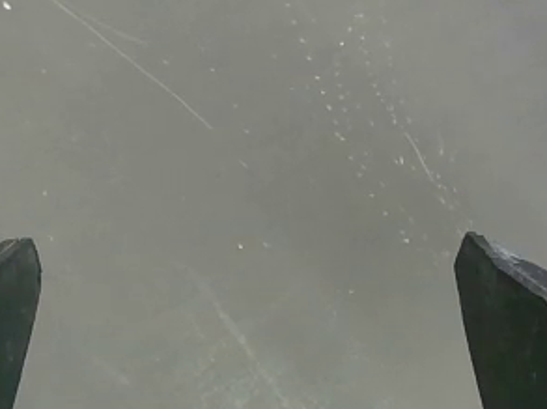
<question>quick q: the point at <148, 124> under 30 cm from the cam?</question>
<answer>no</answer>
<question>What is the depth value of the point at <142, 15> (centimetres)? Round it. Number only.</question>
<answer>48</answer>
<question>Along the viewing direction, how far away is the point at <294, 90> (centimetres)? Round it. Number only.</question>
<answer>49</answer>
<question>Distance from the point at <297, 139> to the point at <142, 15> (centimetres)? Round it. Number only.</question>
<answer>13</answer>
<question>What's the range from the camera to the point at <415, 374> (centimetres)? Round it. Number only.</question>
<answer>44</answer>
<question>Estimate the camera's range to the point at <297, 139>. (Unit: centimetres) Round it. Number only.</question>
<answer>48</answer>
